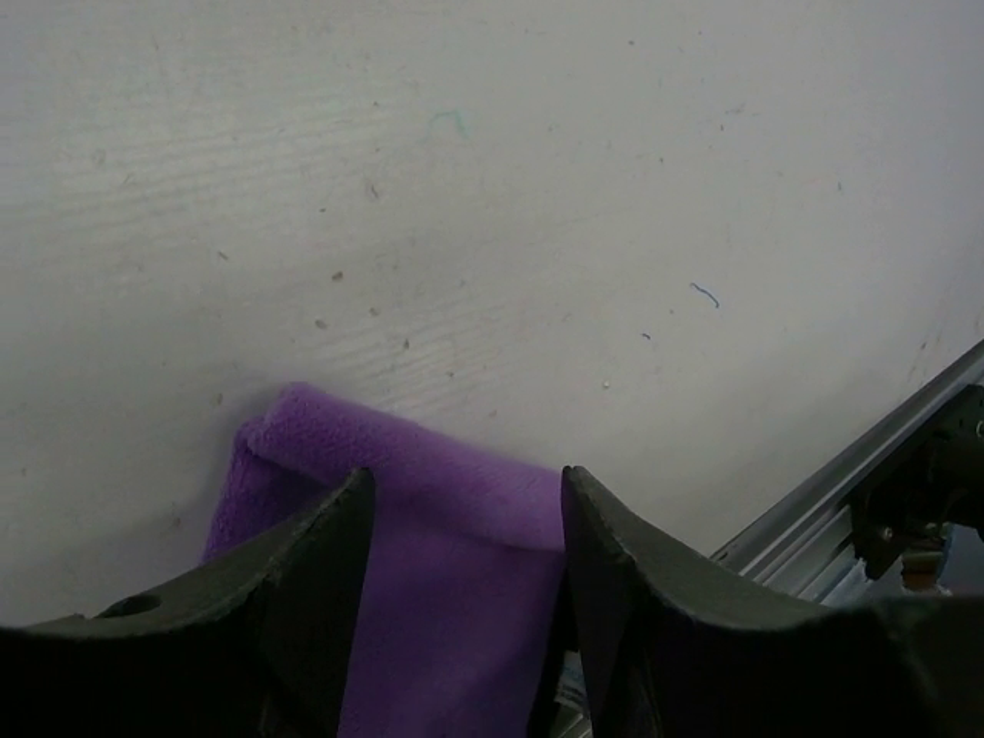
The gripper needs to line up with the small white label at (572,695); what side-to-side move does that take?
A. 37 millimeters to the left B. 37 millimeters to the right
B
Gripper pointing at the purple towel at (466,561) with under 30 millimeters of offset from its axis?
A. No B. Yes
A
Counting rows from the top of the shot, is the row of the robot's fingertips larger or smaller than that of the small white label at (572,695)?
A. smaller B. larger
A
